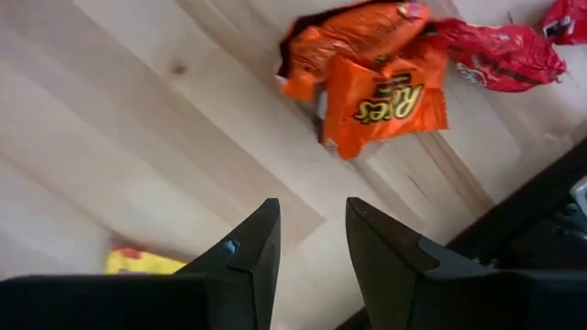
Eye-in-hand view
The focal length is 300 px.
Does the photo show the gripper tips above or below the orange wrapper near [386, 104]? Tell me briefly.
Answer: In the photo, the gripper tips are below the orange wrapper near [386, 104].
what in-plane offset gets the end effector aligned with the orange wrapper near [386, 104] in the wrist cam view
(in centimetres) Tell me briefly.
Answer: 3.3 centimetres right and 3.3 centimetres up to line up with the orange wrapper near [386, 104].
